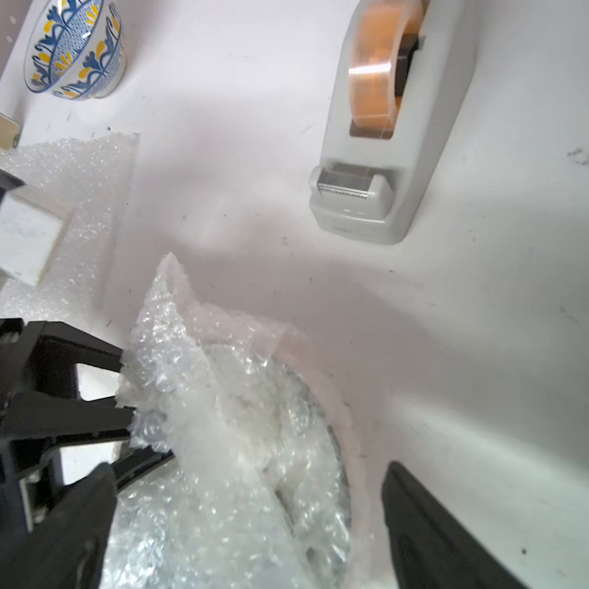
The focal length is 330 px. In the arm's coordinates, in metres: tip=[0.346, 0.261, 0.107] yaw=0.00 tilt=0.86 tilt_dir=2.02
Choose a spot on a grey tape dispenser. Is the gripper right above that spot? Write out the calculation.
Grey tape dispenser: pixel (377, 152)
Going straight down, the gripper lands at: (331, 442)
Error right in the image ~ 0.040 m
Error up in the image ~ 0.130 m
Image right, in the arm's axes = (cos(yaw), sin(yaw)) = (cos(0.00), sin(0.00)) = (1.000, 0.000)
Image up, in the arm's axes = (-sin(yaw), cos(yaw)) = (0.000, 1.000)
Move = error right * image right + error up * image up = 0.040 * (1.000, 0.000) + 0.130 * (0.000, 1.000) = (0.040, 0.130) m
Goal = tip + move = (0.346, 0.261) + (0.040, 0.130) = (0.386, 0.391) m
Length of the move = sqrt(0.040**2 + 0.130**2) = 0.136 m
Lined up (within 0.02 m)? 0.136 >= 0.02, so no
